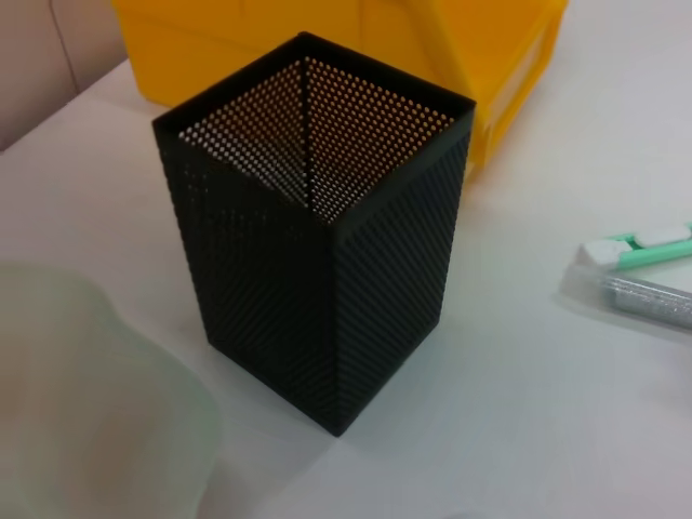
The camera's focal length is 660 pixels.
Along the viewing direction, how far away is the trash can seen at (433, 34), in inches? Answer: roughly 10.3 inches
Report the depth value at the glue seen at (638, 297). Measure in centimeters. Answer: roughly 28.0 centimeters
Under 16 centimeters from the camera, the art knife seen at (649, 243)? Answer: no
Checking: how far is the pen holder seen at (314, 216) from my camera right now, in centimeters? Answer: roughly 17.0 centimeters
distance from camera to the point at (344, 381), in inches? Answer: roughly 8.8 inches
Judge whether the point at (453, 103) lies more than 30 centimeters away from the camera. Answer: no
